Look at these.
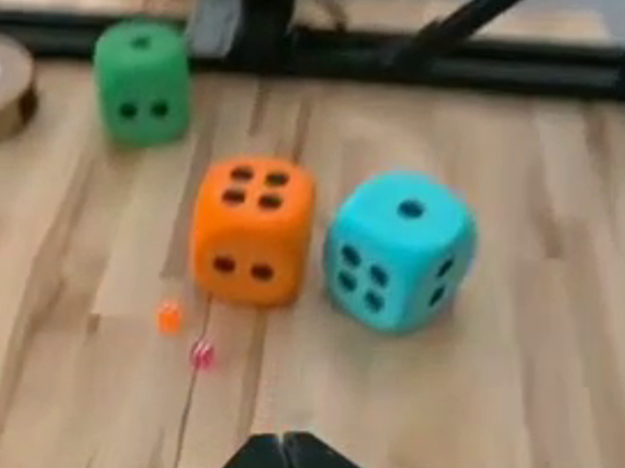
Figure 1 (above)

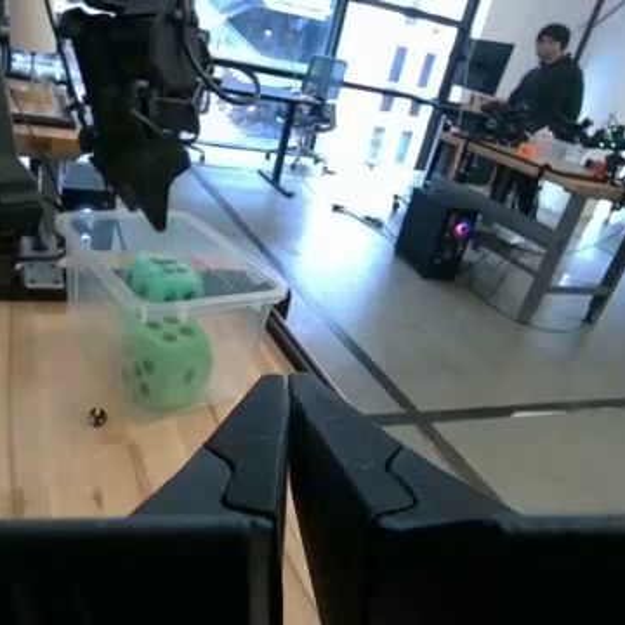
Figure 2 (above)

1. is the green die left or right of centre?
Left
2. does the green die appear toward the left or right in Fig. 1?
Left
